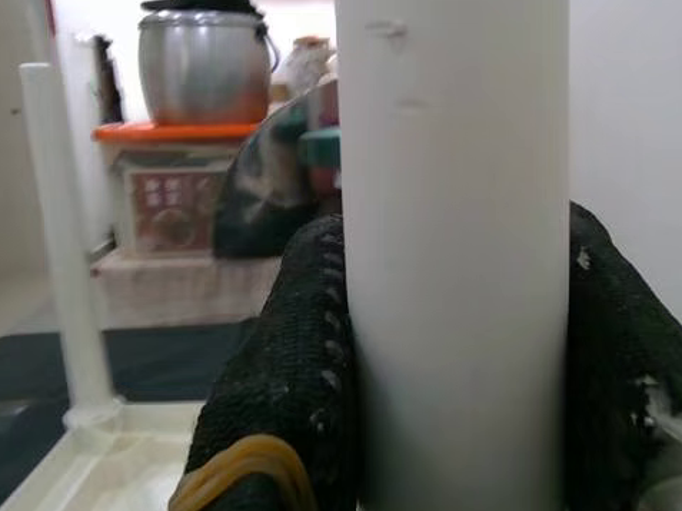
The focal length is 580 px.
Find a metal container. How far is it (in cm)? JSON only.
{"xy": [205, 59], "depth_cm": 114.2}
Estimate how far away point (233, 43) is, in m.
1.16
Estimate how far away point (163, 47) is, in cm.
113.9
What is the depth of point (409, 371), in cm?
6.4
